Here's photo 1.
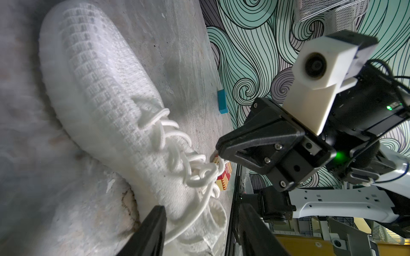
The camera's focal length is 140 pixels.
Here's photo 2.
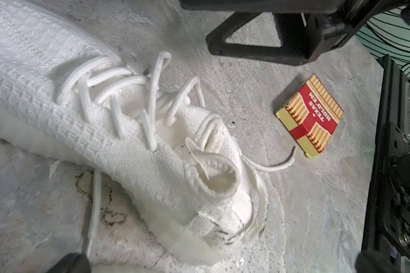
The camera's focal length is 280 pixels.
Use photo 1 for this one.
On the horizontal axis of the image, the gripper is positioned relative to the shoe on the right.
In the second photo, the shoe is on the left.
